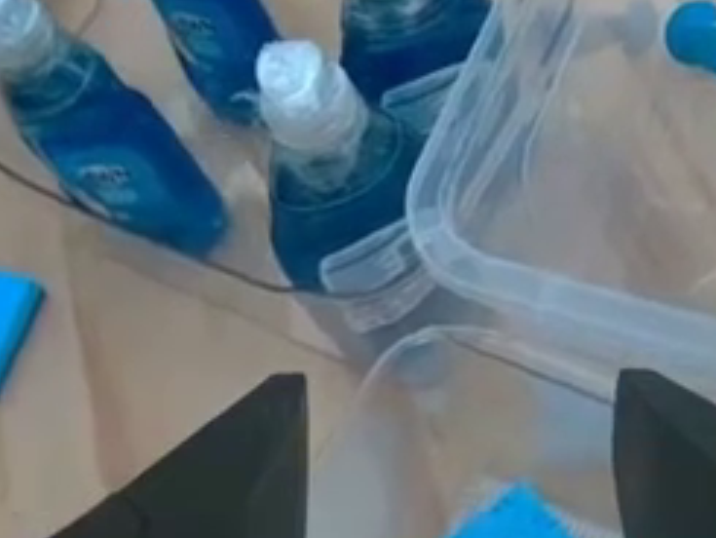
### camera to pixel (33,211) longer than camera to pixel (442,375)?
Yes.

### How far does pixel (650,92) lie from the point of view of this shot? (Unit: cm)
45.9

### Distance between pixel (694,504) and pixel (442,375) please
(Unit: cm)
33.4

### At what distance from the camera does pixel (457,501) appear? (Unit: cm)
38.8

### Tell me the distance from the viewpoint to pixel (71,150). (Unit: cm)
40.8

